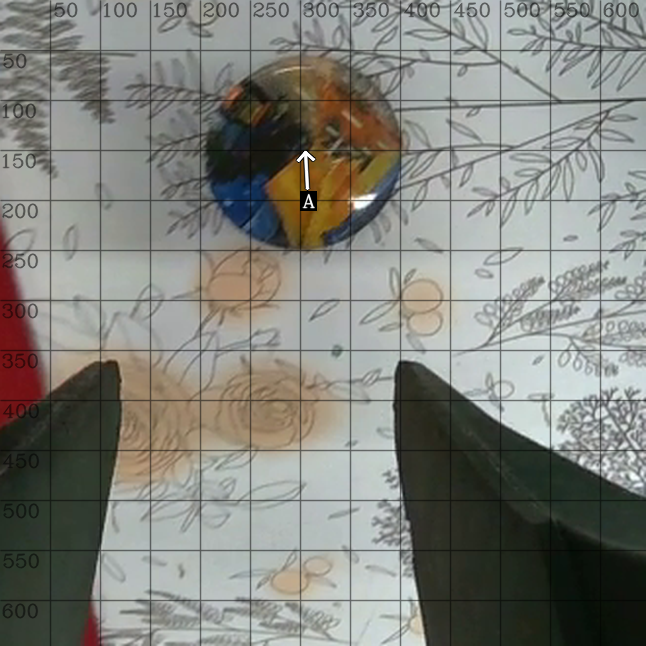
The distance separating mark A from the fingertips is 5 cm.
